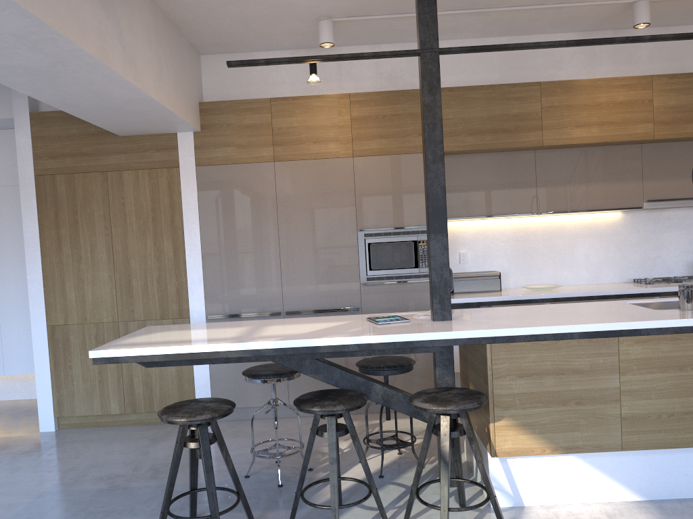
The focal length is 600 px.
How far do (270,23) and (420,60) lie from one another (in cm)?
145

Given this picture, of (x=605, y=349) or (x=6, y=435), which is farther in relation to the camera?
(x=6, y=435)

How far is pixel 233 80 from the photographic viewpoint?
15.4ft

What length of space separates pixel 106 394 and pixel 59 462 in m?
0.76

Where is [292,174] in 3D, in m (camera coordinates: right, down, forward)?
(-0.41, -0.72, 4.57)

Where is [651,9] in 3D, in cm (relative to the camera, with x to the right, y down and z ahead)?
(215, -183, 423)

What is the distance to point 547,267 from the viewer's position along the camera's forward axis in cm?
517

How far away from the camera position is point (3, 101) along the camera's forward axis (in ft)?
15.5

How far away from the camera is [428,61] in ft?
10.3

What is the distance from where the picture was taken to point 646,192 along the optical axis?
15.5 feet

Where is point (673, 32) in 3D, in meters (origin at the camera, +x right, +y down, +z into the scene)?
(2.52, -1.82, 4.62)

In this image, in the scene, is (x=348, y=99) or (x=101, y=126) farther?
(x=348, y=99)

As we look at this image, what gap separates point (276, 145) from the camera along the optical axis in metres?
4.55

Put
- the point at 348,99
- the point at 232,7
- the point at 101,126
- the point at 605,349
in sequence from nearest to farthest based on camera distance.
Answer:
the point at 605,349
the point at 232,7
the point at 101,126
the point at 348,99

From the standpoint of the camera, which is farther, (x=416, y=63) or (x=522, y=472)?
(x=416, y=63)

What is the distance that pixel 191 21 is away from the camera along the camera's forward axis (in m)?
3.98

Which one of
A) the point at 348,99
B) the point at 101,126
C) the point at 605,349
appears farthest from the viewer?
the point at 348,99

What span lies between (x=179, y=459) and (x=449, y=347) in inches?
57.7

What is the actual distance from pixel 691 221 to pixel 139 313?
15.2 ft

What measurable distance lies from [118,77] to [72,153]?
1.82 m

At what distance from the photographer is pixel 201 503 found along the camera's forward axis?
3.22 m

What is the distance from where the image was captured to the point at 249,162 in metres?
4.57

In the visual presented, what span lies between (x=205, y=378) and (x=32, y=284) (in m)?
1.52
